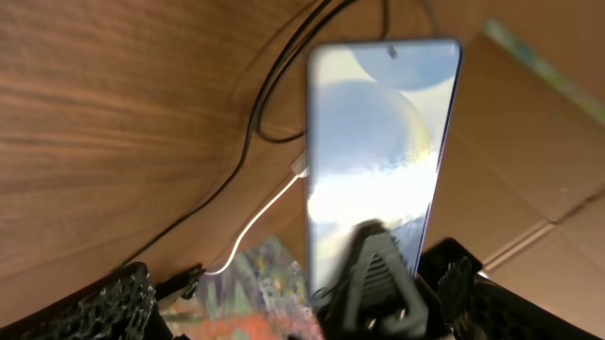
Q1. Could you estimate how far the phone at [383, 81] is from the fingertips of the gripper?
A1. My estimate: 9 centimetres.

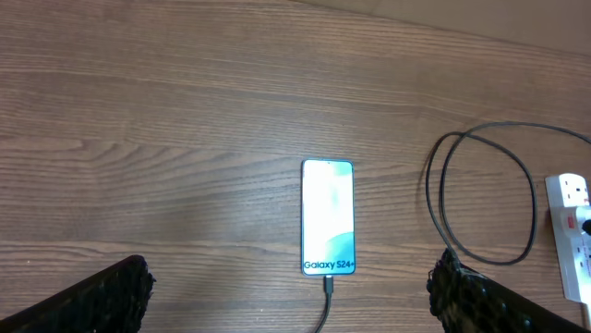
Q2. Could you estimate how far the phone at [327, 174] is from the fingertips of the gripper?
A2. My estimate: 33 centimetres.

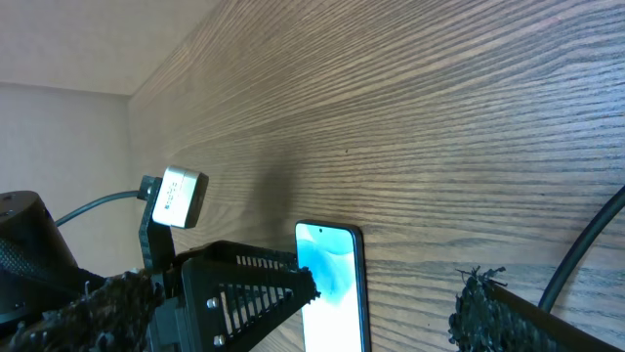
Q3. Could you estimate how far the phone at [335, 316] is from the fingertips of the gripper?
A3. My estimate: 18 centimetres.

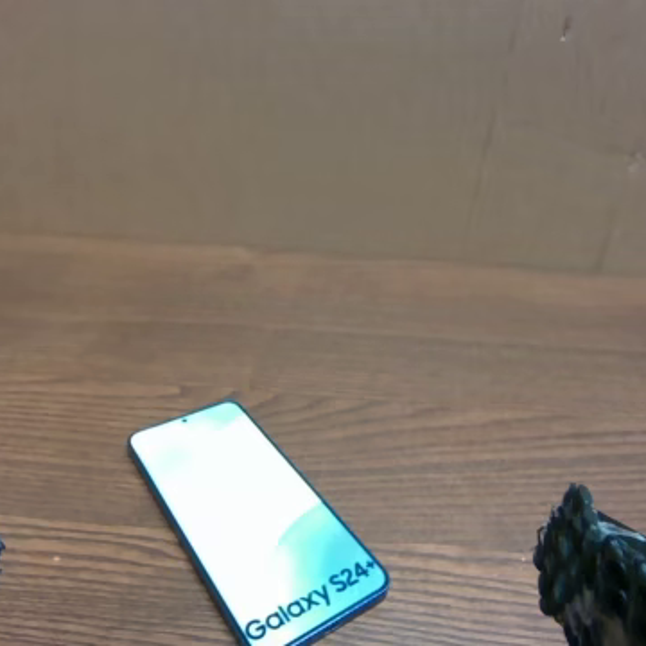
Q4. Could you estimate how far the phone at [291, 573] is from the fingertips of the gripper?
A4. My estimate: 19 centimetres.

